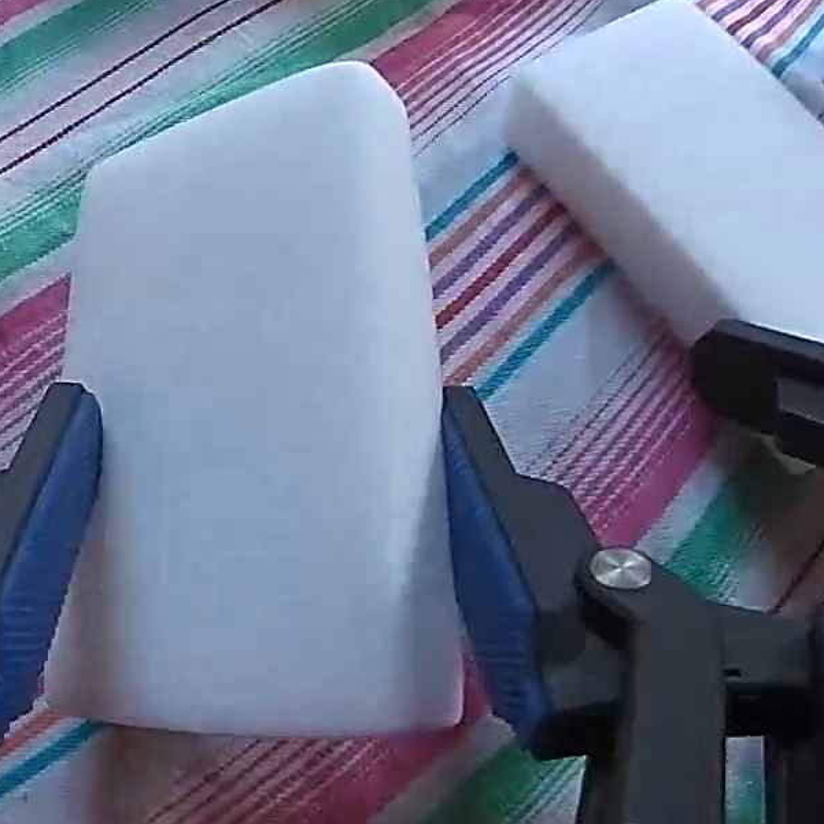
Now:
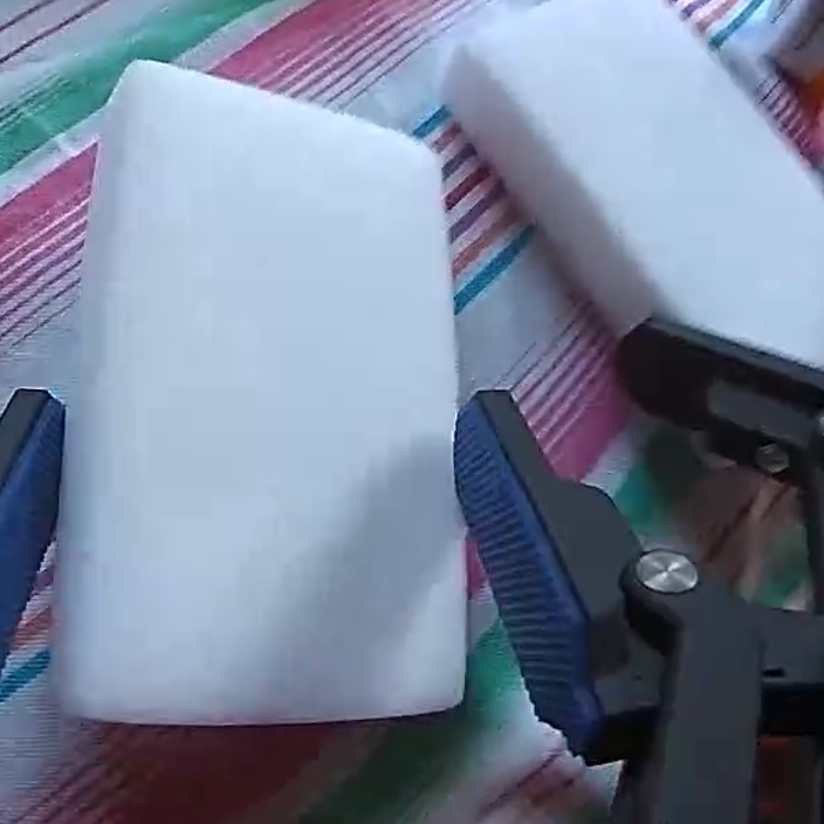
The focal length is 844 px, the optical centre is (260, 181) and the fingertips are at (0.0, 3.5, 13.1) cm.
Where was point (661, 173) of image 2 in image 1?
[721, 188]
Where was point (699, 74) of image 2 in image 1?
[754, 91]
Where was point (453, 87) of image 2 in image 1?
[516, 125]
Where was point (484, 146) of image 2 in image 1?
[552, 182]
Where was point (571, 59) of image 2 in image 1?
[623, 84]
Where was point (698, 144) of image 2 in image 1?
[758, 160]
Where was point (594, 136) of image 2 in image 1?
[649, 156]
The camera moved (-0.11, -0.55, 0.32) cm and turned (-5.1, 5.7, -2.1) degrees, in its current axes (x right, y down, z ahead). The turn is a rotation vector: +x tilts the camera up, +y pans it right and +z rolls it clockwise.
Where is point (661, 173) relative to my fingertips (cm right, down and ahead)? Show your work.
Match in image 1: (721, 188)
Lens distortion: too large to triangulate
Depth: about 14.8 cm
Right of the camera: about 7.7 cm
Down from the camera: about -0.2 cm
Offset = (right, down, depth) - fingertips = (7.7, -0.2, 14.8) - (0.0, 3.5, 13.1) = (7.7, -3.7, 1.7) cm
Between the fingers? no
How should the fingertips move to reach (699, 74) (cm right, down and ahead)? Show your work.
Match in image 1: (754, 91)
Lens distortion: too large to triangulate
Depth: about 16.2 cm
Right of the camera: about 9.4 cm
Down from the camera: about -2.3 cm
Offset = (right, down, depth) - fingertips = (9.4, -2.3, 16.2) - (0.0, 3.5, 13.1) = (9.4, -5.8, 3.1) cm
Between the fingers? no
